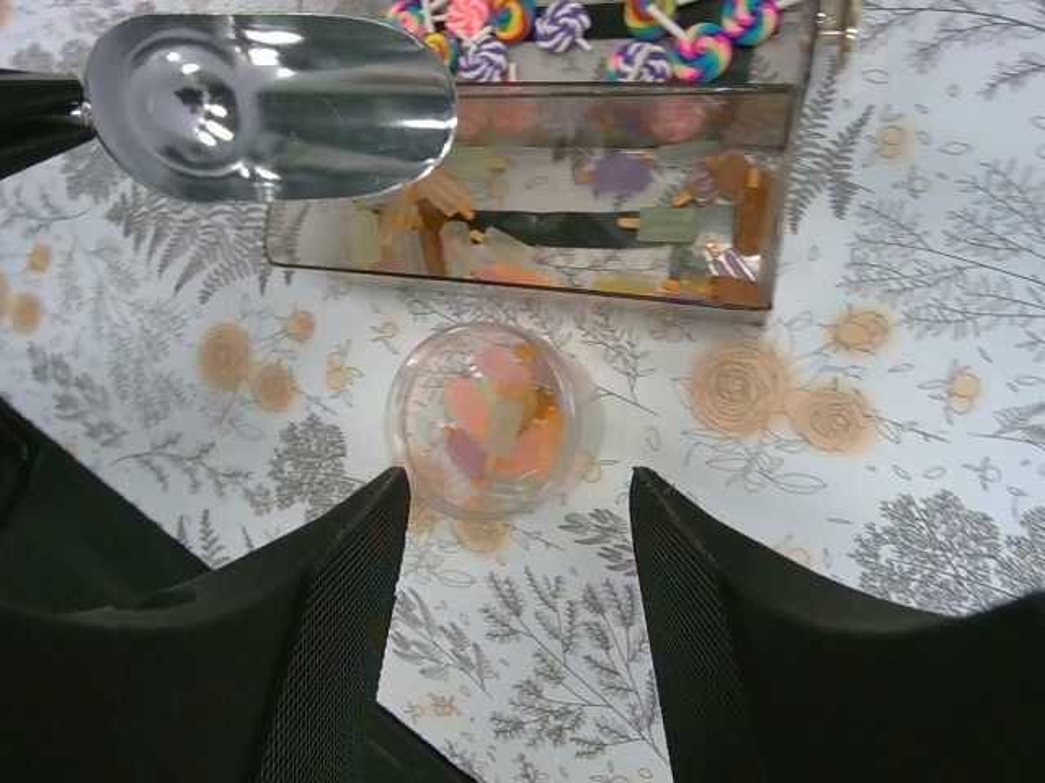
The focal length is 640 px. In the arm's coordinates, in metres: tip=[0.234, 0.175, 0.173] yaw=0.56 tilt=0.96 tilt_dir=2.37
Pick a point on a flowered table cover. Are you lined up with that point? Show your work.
Flowered table cover: pixel (861, 433)
Spot straight below the gripper: (633, 456)
Gap right in the picture ~ 0.097 m
Gap up in the picture ~ 0.011 m
Picture right, in the arm's axes = (cos(yaw), sin(yaw)) = (cos(0.56), sin(0.56)) = (0.847, 0.531)
Picture up, in the arm's axes = (-sin(yaw), cos(yaw)) = (-0.531, 0.847)
Move = gap right * picture right + gap up * picture up = 0.097 * (0.847, 0.531) + 0.011 * (-0.531, 0.847) = (0.076, 0.061) m
New position = tip + move = (0.234, 0.175) + (0.076, 0.061) = (0.310, 0.236) m
Distance to move = sqrt(0.076**2 + 0.061**2) = 0.097 m
Lined up (within 0.02 m)? 0.097 >= 0.02, so no
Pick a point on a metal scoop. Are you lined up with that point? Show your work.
Metal scoop: pixel (216, 106)
Spot straight below the gripper: (633, 456)
Gap right in the picture ~ -0.107 m
Gap up in the picture ~ 0.114 m
Picture right, in the arm's axes = (cos(yaw), sin(yaw)) = (cos(0.56), sin(0.56)) = (0.847, 0.531)
Picture up, in the arm's axes = (-sin(yaw), cos(yaw)) = (-0.531, 0.847)
Move = gap right * picture right + gap up * picture up = -0.107 * (0.847, 0.531) + 0.114 * (-0.531, 0.847) = (-0.151, 0.040) m
New position = tip + move = (0.234, 0.175) + (-0.151, 0.040) = (0.083, 0.215) m
Distance to move = sqrt((-0.151)**2 + 0.040**2) = 0.156 m
Lined up (within 0.02 m)? 0.156 >= 0.02, so no
